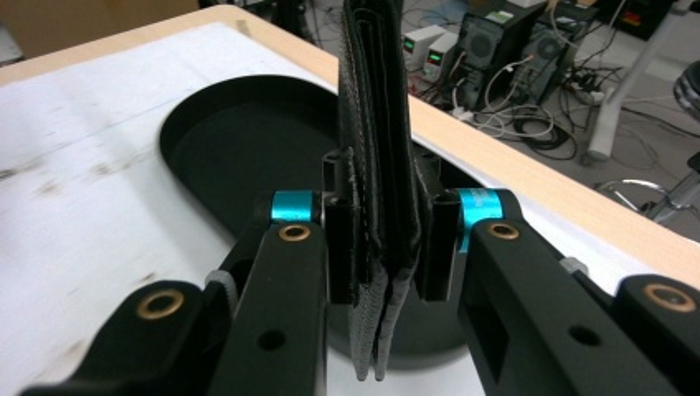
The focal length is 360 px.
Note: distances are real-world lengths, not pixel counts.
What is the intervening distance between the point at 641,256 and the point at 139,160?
40.7 cm

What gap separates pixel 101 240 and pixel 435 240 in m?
0.25

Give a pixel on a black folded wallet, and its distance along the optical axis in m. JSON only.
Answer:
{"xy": [378, 165], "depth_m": 0.086}

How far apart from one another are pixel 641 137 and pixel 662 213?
685mm

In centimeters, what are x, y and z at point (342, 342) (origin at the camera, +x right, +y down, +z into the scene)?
(-0.4, 8.1, 20.0)

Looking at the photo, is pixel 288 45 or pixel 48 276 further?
pixel 288 45

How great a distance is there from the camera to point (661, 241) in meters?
0.29

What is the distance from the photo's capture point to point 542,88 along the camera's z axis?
1.46 metres

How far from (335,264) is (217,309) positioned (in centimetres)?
3.2

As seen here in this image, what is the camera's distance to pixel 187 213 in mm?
265

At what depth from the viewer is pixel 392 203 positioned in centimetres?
8.6

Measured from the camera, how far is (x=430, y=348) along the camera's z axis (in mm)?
203

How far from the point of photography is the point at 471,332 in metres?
0.08

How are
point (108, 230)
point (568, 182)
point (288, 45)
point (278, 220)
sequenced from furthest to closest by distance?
point (288, 45) → point (568, 182) → point (108, 230) → point (278, 220)

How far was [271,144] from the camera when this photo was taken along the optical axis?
0.32 metres

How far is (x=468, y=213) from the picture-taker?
0.09 m

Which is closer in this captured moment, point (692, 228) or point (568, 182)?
point (568, 182)

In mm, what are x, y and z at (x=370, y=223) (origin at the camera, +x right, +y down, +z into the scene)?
(5, 6, 87)
